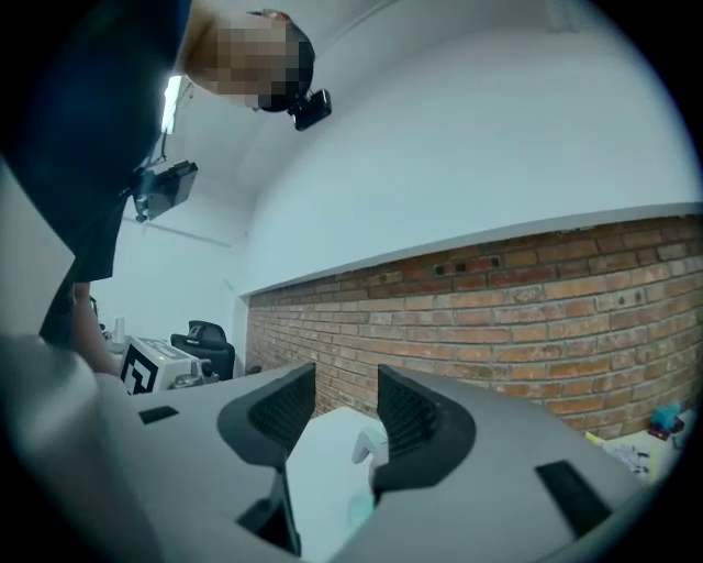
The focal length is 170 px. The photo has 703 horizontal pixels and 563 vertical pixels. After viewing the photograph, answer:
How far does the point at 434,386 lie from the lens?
0.072m

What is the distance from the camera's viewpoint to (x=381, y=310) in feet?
2.335

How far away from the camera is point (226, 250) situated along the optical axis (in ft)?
6.747

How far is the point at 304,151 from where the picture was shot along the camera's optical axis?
4.492ft

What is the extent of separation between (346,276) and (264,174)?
230.8cm

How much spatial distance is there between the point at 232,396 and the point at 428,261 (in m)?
0.666

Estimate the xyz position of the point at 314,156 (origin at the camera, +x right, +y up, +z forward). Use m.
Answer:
(-0.271, 1.053, 1.169)

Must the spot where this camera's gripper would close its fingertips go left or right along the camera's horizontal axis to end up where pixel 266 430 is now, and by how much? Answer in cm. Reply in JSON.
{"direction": "left", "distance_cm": 3.3}

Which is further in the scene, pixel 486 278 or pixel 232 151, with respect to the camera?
pixel 232 151

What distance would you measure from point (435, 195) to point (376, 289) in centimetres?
45.0

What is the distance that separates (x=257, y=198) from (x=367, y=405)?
309.4 cm

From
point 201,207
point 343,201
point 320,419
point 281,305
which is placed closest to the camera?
point 320,419

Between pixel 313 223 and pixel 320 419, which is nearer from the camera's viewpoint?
pixel 320 419

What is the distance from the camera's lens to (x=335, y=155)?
3.096 feet

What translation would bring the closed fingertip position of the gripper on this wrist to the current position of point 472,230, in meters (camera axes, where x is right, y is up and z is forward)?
(0.353, 0.201, 0.279)

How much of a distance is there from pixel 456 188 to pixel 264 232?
175.0 cm

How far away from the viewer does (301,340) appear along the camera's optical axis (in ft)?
3.561

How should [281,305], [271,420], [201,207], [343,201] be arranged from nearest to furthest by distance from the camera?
[271,420] < [343,201] < [281,305] < [201,207]

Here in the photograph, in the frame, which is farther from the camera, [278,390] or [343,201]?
[343,201]

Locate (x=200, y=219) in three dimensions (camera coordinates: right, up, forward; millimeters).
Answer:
(-2079, 917, 1816)

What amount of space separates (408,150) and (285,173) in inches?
62.81

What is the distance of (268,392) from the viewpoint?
7.1cm

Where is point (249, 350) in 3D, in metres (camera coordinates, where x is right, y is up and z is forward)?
(-1.226, -0.830, 1.845)

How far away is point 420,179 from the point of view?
519mm

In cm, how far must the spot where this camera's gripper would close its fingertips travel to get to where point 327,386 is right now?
90.8

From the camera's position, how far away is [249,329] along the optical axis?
1934 millimetres

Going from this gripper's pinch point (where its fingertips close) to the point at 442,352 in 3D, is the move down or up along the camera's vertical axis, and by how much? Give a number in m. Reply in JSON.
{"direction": "down", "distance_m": 0.184}
